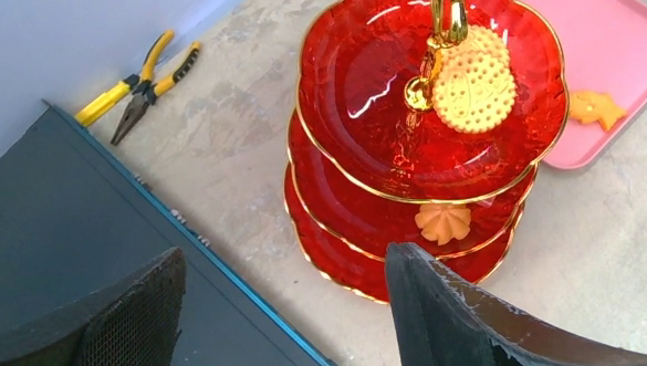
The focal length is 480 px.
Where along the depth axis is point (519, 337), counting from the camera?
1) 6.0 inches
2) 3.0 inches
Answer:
2) 3.0 inches
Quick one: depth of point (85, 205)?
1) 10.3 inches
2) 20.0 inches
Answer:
2) 20.0 inches
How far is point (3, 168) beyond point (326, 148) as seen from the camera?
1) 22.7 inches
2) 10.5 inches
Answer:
2) 10.5 inches
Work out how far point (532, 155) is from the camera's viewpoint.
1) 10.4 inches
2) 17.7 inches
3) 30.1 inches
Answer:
1) 10.4 inches
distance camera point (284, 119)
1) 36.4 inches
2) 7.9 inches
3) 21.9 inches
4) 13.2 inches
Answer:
3) 21.9 inches
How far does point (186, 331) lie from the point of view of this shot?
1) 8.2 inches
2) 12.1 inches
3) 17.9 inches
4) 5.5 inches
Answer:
3) 17.9 inches
